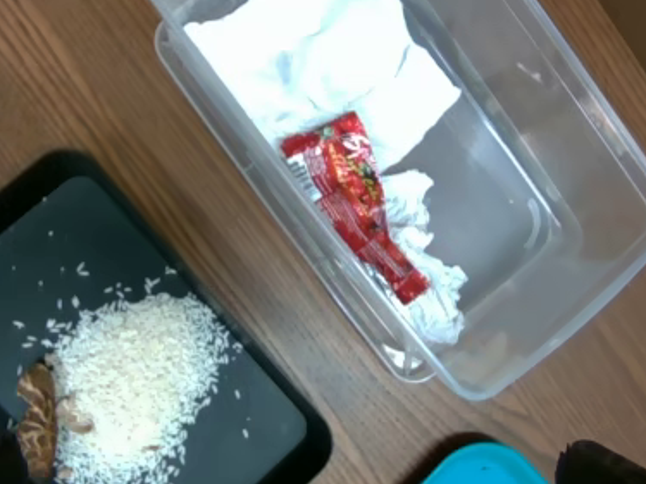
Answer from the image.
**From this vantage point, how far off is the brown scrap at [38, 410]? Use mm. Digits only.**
345

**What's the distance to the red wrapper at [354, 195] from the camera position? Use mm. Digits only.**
376

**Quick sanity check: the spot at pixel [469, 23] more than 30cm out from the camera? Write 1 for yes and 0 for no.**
1

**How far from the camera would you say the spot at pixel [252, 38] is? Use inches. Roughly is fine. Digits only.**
16

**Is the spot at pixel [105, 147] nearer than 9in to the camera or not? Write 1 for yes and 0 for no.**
0

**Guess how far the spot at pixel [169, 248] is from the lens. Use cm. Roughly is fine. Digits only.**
39

